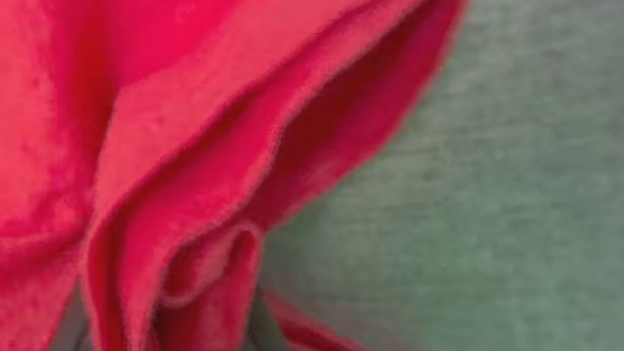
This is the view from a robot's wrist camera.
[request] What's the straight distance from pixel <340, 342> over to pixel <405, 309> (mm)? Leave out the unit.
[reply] 12
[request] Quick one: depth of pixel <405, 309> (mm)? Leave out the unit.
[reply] 95
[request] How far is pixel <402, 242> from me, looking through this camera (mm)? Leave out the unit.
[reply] 94
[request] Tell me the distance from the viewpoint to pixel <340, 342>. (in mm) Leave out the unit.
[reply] 92
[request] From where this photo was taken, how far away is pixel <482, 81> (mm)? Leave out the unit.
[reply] 91
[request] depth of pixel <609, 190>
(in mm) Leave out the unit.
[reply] 92
